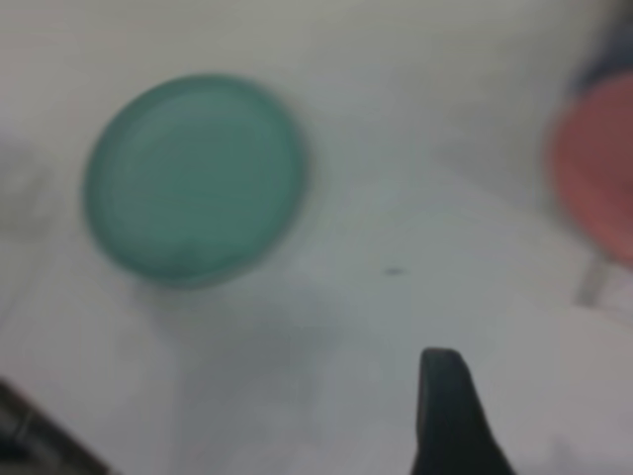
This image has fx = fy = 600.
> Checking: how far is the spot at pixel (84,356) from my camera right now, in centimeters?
50.0
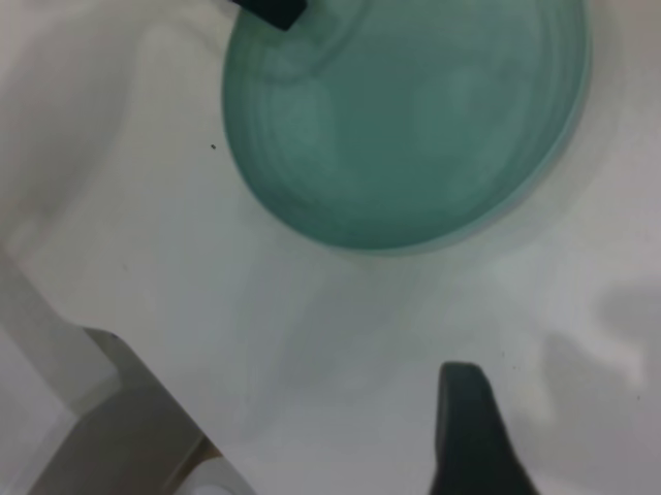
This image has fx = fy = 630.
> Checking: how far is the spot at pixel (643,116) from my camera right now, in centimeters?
29.8
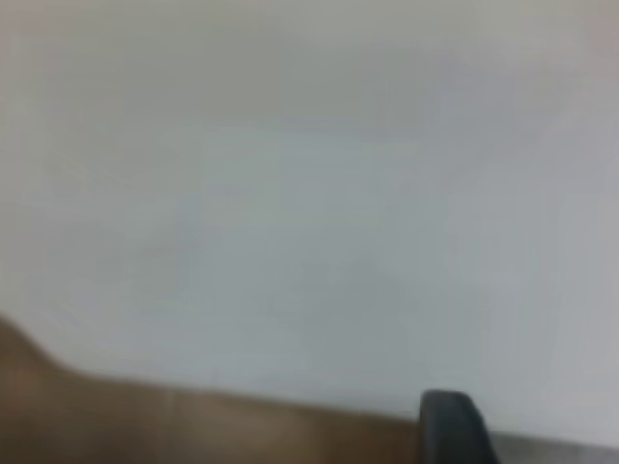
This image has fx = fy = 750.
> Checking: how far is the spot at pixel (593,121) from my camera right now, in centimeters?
42.3
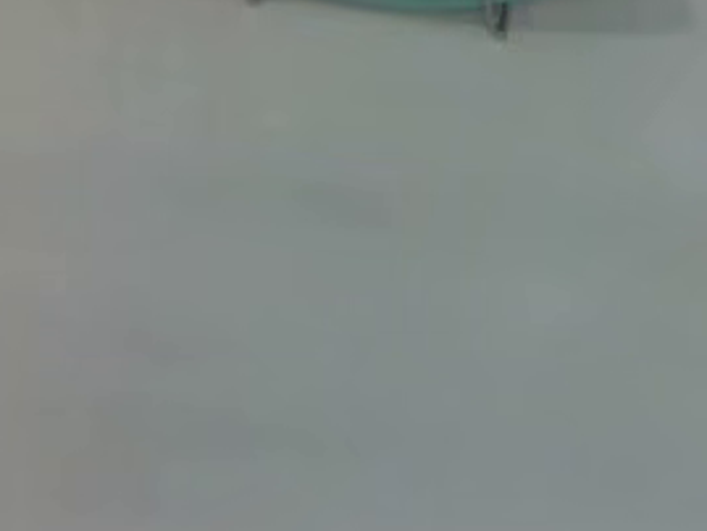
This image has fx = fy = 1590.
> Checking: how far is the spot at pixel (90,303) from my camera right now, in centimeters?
49.7
